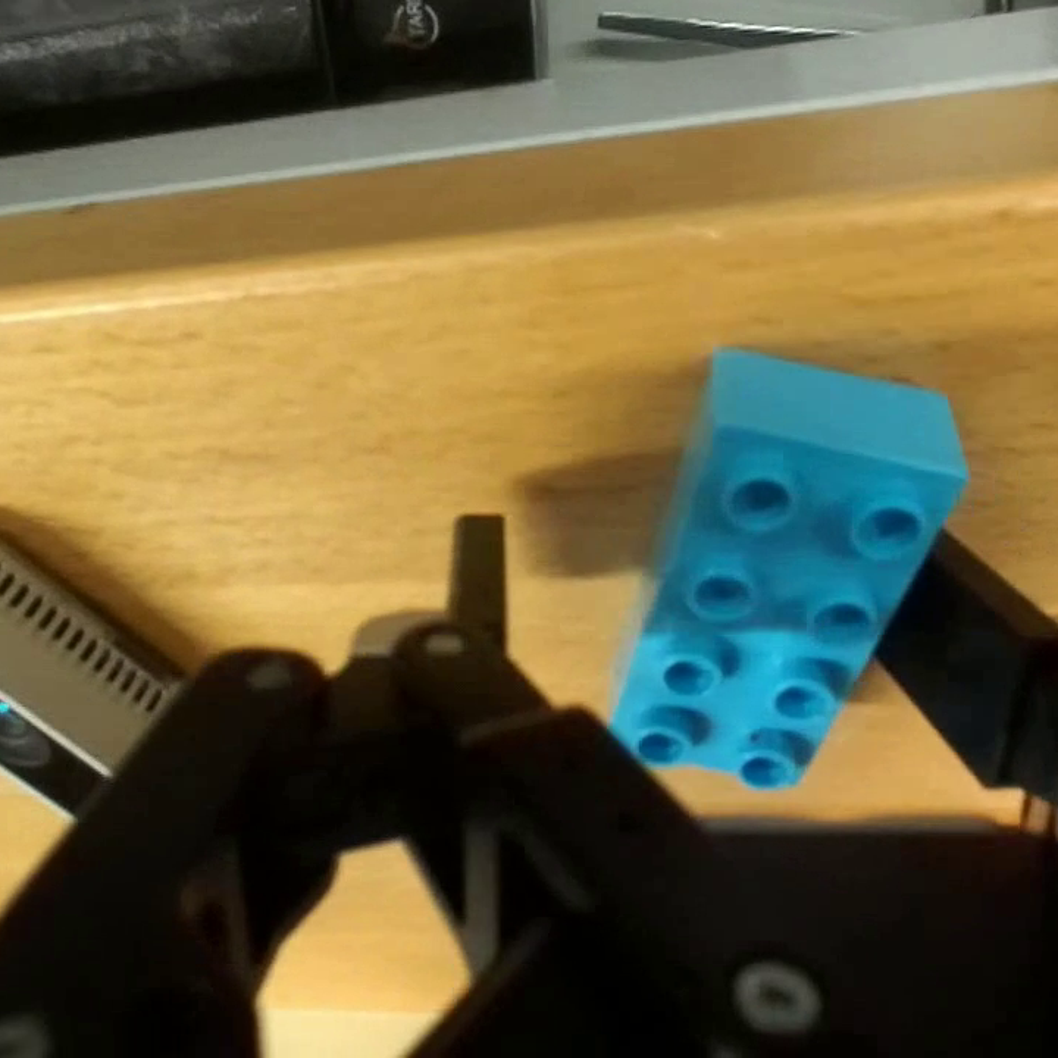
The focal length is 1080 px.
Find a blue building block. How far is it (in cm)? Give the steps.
Pixel: (810, 545)
Endpoints: (659, 540), (897, 610)
Size in the image = sqrt((897 - 659)^2 + (610 - 540)^2) = 248 px
Real size ≈ 3.4 cm
Depth = focal length * real size / size in the image = 1080 * 3.4 / 248 = 14.8 cm
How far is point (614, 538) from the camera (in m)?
0.18
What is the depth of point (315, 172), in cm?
18.8
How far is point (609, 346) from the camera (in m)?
0.16
